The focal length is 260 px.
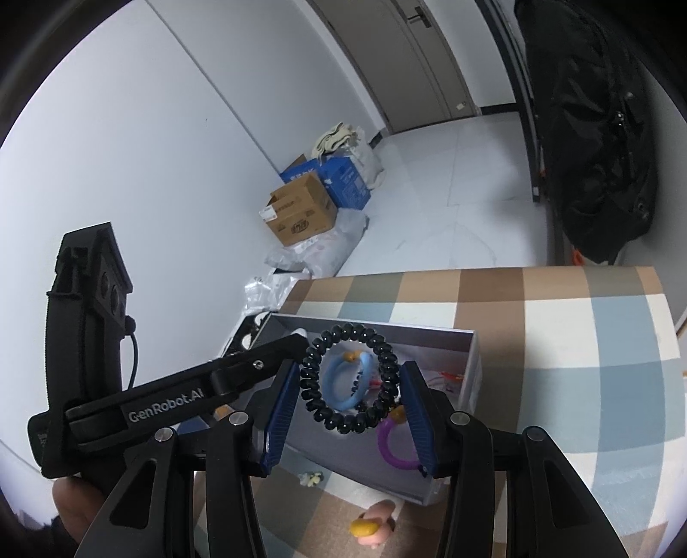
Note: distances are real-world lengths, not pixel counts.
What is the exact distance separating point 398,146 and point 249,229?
54.47 inches

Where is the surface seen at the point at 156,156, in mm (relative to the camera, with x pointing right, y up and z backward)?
(-730, 534, -688)

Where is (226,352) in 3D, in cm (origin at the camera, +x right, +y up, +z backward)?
(-50.1, -21.9, -97.0)

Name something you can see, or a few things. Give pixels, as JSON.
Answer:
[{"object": "black beaded bracelet", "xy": [350, 380]}]

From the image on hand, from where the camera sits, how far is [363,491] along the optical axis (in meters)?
0.153

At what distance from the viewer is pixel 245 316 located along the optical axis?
1.060m

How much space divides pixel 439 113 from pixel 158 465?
249.2 cm

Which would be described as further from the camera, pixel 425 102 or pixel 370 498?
pixel 425 102

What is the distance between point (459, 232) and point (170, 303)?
1090 mm

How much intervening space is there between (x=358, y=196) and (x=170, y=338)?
108.1 centimetres

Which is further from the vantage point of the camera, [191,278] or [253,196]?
[253,196]

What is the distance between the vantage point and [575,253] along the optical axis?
0.557 m

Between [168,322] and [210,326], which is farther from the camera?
[210,326]

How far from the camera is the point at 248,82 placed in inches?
38.02

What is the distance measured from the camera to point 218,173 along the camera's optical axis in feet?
3.042

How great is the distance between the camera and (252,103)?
3.325ft

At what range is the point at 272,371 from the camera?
133 mm

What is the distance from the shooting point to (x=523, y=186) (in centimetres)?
87.6
